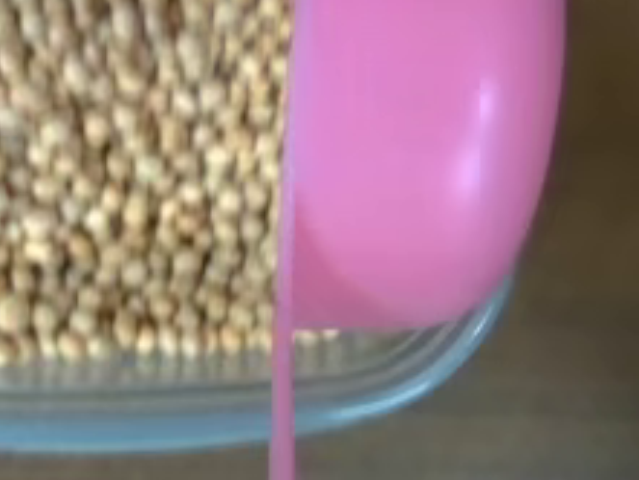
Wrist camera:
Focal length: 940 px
1. depth of point <276, 125>
(Unit: millimetres)
about 212 mm
2. Quick one: depth of point <247, 122>? (Unit: millimetres)
about 211 mm
3. What is the distance between point <614, 472> and point <4, 377>, measured point to point? (Unit: millimetres)
about 188 mm
4. What depth would a depth sensor at the camera report for point <157, 244>? (Unit: millimetres)
about 205 mm
5. how far between point <276, 125> and point <157, 244>
(Unit: millimetres)
about 37 mm
6. Camera-to-point <591, 333> range? (Unit: millimetres)
about 281 mm
7. Compared with point <1, 229>, is point <614, 472> closer to the camera?
no
8. Say the depth of point <4, 377>. (Unit: millimetres)
about 186 mm
